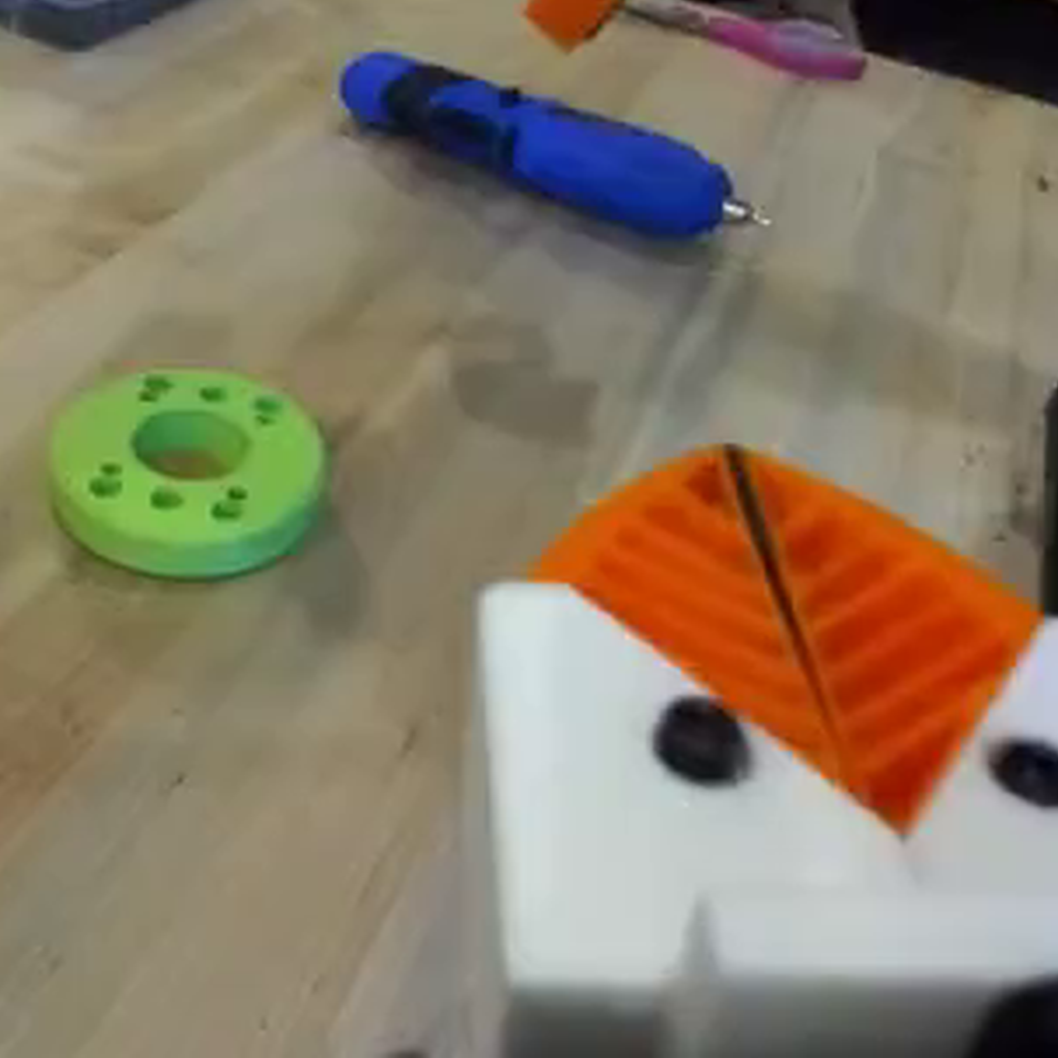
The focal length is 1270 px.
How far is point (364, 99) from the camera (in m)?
0.648
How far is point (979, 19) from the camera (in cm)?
174.5
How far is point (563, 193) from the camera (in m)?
0.614
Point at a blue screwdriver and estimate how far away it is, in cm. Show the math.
Location: (633, 179)
Edge pixels: (347, 72), (757, 223)
Size in pixels = sqrt((757 - 347)^2 + (223 - 72)^2) = 437 px
True size ≈ 22.1 cm
Distance = focal length * true size / size in pixels = 1270 * 22.1 / 437 = 64.2 cm
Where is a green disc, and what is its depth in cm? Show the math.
Location: (186, 445)
Edge pixels: (50, 474), (322, 474)
Size in pixels = 322 - 50 = 272 px
True size ≈ 8.5 cm
Distance = focal length * true size / size in pixels = 1270 * 8.5 / 272 = 39.7 cm
